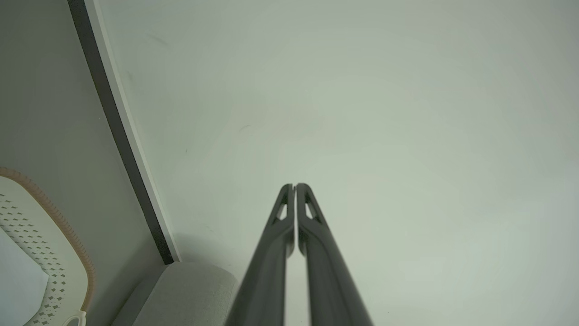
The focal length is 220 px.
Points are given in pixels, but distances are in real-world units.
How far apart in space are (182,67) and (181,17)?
0.341 ft

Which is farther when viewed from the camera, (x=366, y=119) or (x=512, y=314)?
(x=512, y=314)

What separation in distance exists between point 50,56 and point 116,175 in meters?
0.315

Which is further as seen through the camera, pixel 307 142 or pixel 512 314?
pixel 512 314

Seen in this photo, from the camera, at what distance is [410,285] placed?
895 millimetres

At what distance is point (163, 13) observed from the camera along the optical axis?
0.470 m

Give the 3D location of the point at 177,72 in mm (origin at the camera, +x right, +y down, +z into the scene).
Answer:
(-273, -244, 528)

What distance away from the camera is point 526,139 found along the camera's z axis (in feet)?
1.894

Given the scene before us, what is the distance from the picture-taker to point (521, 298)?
939mm

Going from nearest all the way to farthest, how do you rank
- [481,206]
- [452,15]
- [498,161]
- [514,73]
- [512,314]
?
[452,15] → [514,73] → [498,161] → [481,206] → [512,314]

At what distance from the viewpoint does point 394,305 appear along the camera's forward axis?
965 mm

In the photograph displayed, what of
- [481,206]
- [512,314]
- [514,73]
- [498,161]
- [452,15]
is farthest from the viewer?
[512,314]

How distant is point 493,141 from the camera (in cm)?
58.8

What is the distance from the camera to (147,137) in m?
0.609

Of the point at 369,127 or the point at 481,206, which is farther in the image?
the point at 481,206

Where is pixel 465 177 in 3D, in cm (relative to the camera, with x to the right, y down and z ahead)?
(52.2, 1.4, 64.6)

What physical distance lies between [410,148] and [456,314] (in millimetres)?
944

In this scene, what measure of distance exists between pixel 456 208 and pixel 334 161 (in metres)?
0.444

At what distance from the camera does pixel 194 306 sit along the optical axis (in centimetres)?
58.0

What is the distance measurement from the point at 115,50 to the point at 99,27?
0.051 metres

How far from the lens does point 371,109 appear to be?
1.852 feet

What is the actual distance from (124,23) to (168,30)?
0.336 feet

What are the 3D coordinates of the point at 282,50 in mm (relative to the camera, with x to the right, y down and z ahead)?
(-19, -282, 504)
